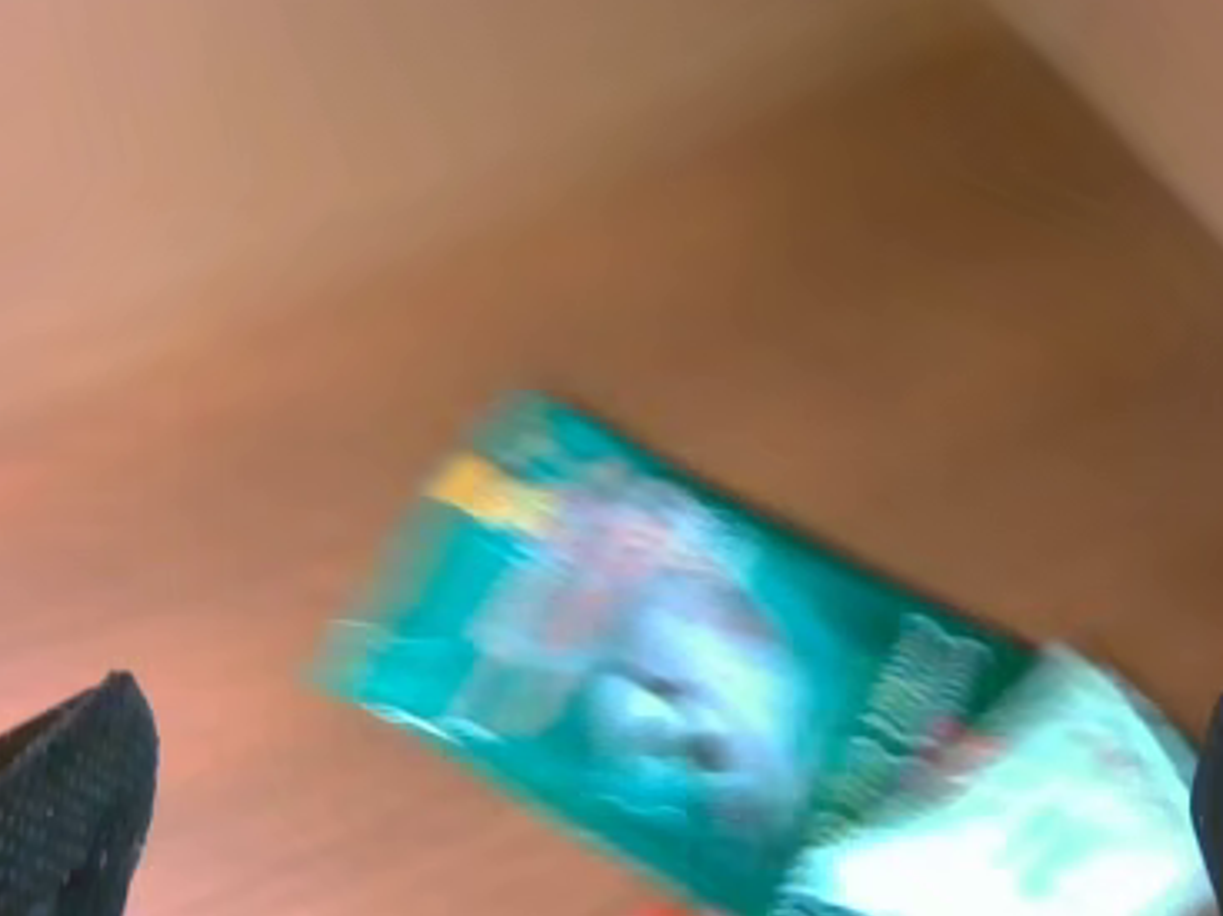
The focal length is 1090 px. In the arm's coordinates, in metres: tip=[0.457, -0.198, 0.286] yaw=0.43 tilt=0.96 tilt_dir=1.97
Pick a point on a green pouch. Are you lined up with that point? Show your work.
Green pouch: pixel (681, 677)
Going straight down, the gripper lands at: (644, 913)
Error right in the picture ~ 0.012 m
Error up in the picture ~ 0.077 m
Picture right, in the arm's axes = (cos(yaw), sin(yaw)) = (cos(0.43), sin(0.43)) = (0.909, 0.417)
Picture up, in the arm's axes = (-sin(yaw), cos(yaw)) = (-0.417, 0.909)
Move = error right * picture right + error up * picture up = 0.012 * (0.909, 0.417) + 0.077 * (-0.417, 0.909) = (-0.021, 0.075) m
Target = tip + move = (0.457, -0.198) + (-0.021, 0.075) = (0.436, -0.123) m
Length of the move = sqrt((-0.021)**2 + 0.075**2) = 0.078 m
Lined up (within 0.02 m)? 0.078 >= 0.02, so no
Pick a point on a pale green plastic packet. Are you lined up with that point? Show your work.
Pale green plastic packet: pixel (1038, 851)
Going straight down, the gripper lands at: (644, 913)
Error right in the picture ~ 0.124 m
Error up in the picture ~ 0.017 m
Picture right, in the arm's axes = (cos(yaw), sin(yaw)) = (cos(0.43), sin(0.43)) = (0.909, 0.417)
Picture up, in the arm's axes = (-sin(yaw), cos(yaw)) = (-0.417, 0.909)
Move = error right * picture right + error up * picture up = 0.124 * (0.909, 0.417) + 0.017 * (-0.417, 0.909) = (0.106, 0.067) m
Target = tip + move = (0.457, -0.198) + (0.106, 0.067) = (0.563, -0.131) m
Length of the move = sqrt(0.106**2 + 0.067**2) = 0.125 m
Lined up (within 0.02 m)? 0.125 >= 0.02, so no
